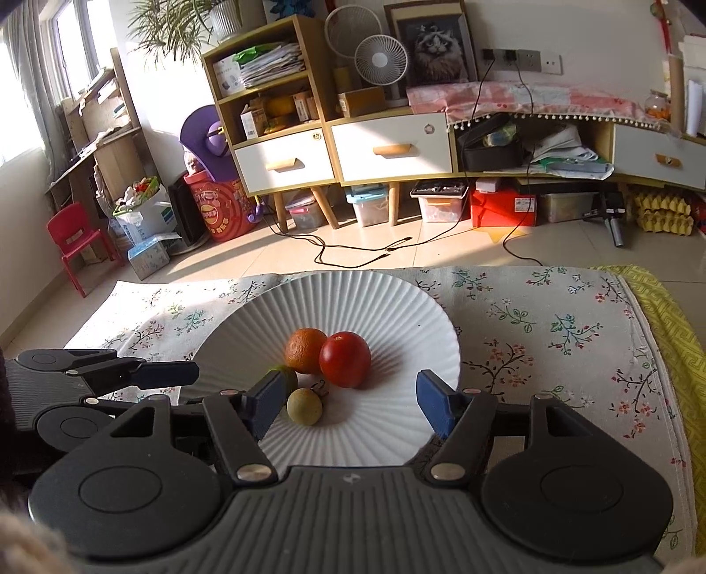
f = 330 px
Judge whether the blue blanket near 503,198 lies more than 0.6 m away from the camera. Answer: There isn't a blue blanket in this view.
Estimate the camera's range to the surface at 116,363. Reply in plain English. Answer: Its depth is about 0.169 m.
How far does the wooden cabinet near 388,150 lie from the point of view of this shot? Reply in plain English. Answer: Depth: 0.937 m.
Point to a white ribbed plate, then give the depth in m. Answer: 397,309, 0.259 m
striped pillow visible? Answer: No
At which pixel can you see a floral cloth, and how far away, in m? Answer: 552,331, 0.235 m
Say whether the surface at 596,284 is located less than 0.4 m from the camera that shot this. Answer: Yes
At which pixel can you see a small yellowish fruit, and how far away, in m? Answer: 306,406, 0.216 m
